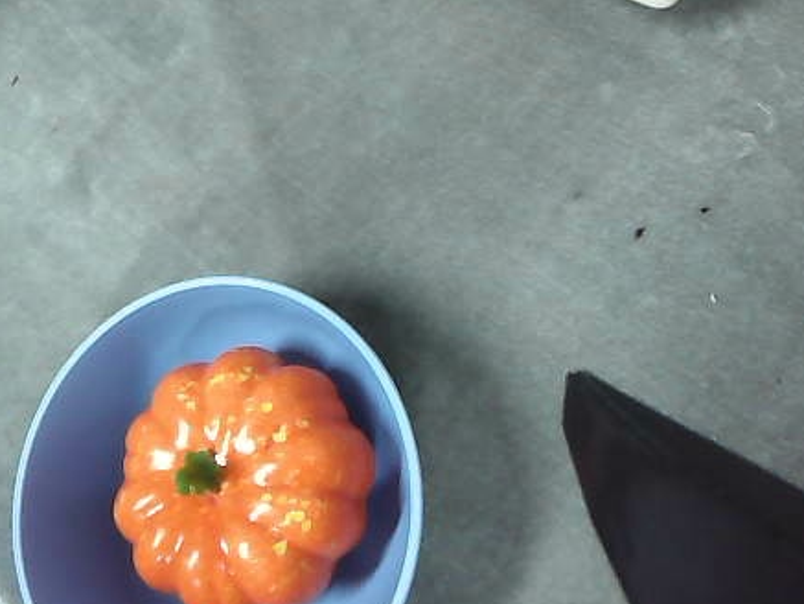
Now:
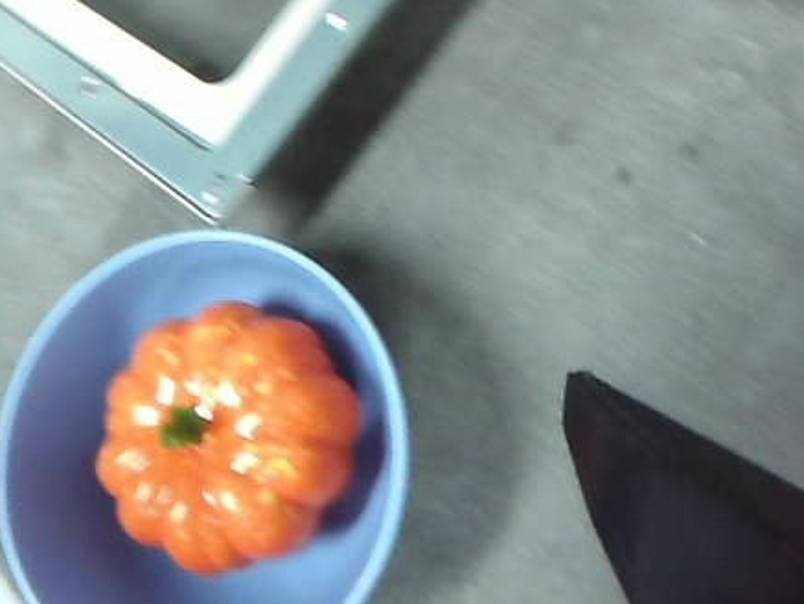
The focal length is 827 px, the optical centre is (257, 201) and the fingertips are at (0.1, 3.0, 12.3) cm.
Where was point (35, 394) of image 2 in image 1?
[54, 436]
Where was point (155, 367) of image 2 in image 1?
[174, 412]
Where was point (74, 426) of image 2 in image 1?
[92, 468]
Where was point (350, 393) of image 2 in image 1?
[365, 444]
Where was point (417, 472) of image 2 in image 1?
[432, 526]
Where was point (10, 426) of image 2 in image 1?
[28, 467]
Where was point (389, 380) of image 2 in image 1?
[403, 431]
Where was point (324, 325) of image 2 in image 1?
[341, 373]
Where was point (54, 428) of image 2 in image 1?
[71, 469]
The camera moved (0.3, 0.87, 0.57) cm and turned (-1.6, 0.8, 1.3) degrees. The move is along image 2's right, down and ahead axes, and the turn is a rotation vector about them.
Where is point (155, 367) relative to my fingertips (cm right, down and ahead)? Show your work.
Same point in image 1: (174, 412)
Lens distortion: small
Without the rotation = (174, 412) rotated by (1.6, -0.8, -1.3) degrees = (167, 390)
Shift in y = 390 - 367 = 23 px
Pixels from centre = 390 - 201 = 189 px
Depth = (focal length · move down - pixels from centre · move ahead) / shift = (827 · 0.87 - 189 · 0.57) / 23 = (719.49 - 107.73) / 23 = 611.76 / 23 = 26.6 cm
Right of the camera = (x - centre x) · depth / focal length = (155 - 257) · 26.6 / 827 = -3.3 cm
Down from the camera = (y - centre y) · depth / focal length = (367 - 201) · 26.6 / 827 = 5.3 cm
From the fingertips = (right, down, depth) - fingertips = (-3.3, 5.3, 26.6) - (0.1, 3.0, 12.3) = (-3.4, 2.3, 14.3) cm
Between the fingers? no
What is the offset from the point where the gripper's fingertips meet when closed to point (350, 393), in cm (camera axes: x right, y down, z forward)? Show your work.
Same point in image 1: (365, 444)
Lens distortion: small
Without the rotation = (365, 444) rotated by (1.6, -0.8, -1.3) degrees = (358, 416)
Shift in y = 416 - 393 = 23 px
Pixels from centre = 416 - 201 = 215 px
Depth = (focal length · move down - pixels from centre · move ahead) / shift = (827 · 0.87 - 215 · 0.57) / 23 = (719.49 - 122.55) / 23 = 596.94 / 23 = 26.0 cm
Right of the camera = (x - centre x) · depth / focal length = (350 - 257) · 26.0 / 827 = 2.9 cm
Down from the camera = (y - centre y) · depth / focal length = (393 - 201) · 26.0 / 827 = 6.0 cm
From the fingertips = (right, down, depth) - fingertips = (2.9, 6.0, 26.0) - (0.1, 3.0, 12.3) = (2.8, 3.0, 13.7) cm
Between the fingers? no
